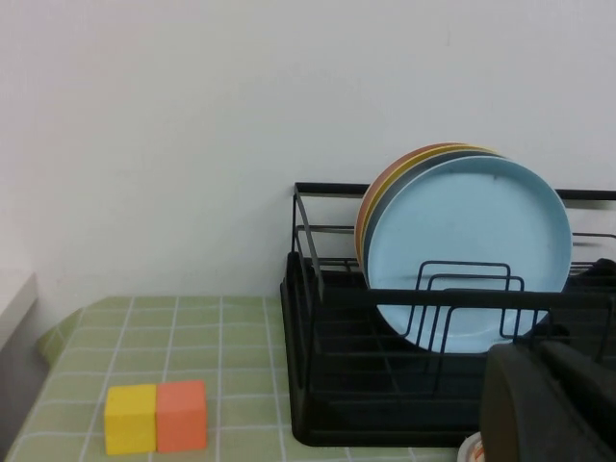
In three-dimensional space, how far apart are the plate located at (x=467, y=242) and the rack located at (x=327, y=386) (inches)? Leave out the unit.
8.0
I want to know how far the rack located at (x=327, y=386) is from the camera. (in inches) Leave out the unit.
19.7
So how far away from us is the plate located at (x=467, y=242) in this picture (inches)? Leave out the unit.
22.8
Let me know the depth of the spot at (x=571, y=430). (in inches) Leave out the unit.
3.1
